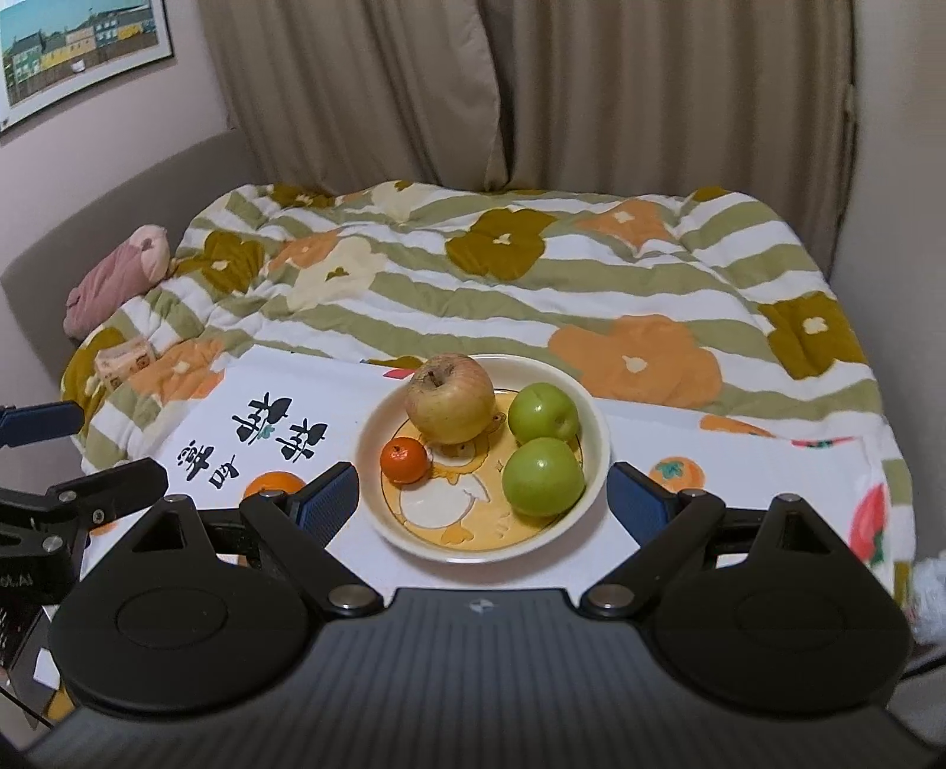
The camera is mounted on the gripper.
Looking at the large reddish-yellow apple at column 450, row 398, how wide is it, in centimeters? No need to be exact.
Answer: 7
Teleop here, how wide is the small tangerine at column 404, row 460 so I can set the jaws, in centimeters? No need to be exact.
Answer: 4
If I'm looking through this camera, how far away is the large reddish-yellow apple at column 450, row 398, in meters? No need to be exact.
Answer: 0.33
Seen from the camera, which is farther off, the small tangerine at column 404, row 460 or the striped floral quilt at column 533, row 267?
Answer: striped floral quilt
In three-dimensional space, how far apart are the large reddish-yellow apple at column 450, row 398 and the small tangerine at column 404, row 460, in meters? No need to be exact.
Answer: 0.06
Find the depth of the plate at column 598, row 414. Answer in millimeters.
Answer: 335
